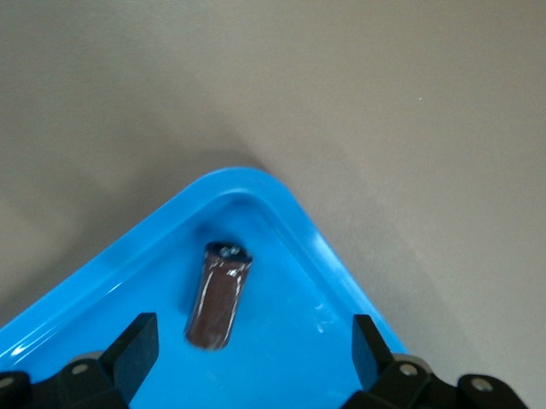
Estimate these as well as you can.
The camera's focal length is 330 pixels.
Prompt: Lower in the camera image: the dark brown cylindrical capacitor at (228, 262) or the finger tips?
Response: The finger tips

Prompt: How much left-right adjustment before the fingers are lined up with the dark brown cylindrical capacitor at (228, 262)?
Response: Left: 0.017 metres

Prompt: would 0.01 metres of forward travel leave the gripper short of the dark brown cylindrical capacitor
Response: Yep

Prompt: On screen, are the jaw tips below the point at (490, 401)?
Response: Nope

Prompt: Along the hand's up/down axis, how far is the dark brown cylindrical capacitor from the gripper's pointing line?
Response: Up: 0.029 metres

